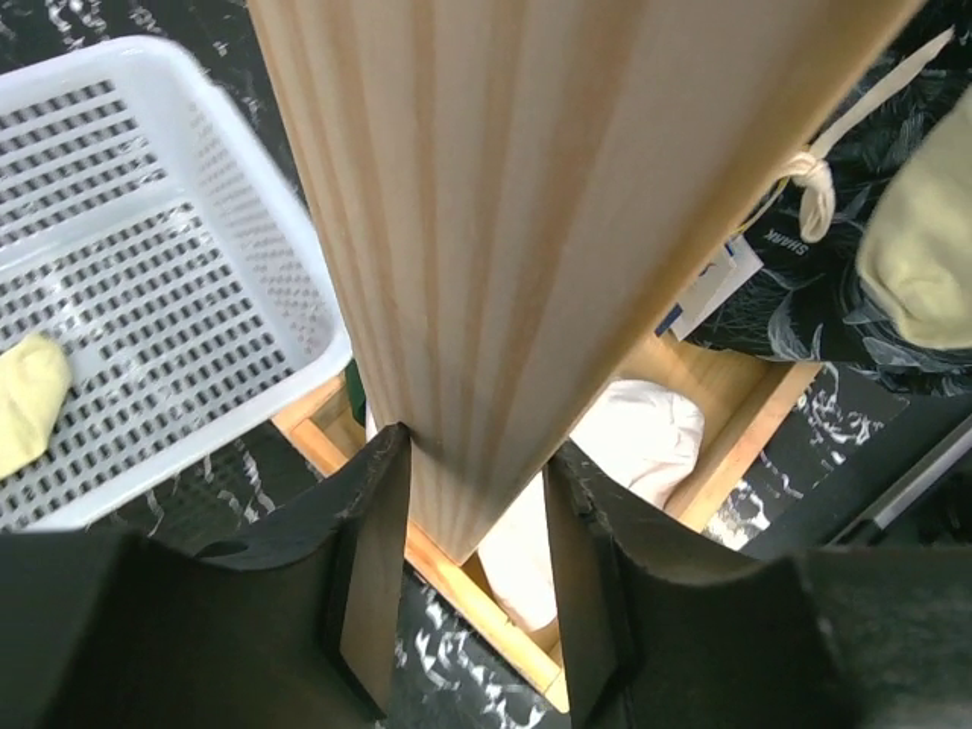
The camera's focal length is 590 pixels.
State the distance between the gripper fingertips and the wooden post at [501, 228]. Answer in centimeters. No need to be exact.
9 cm
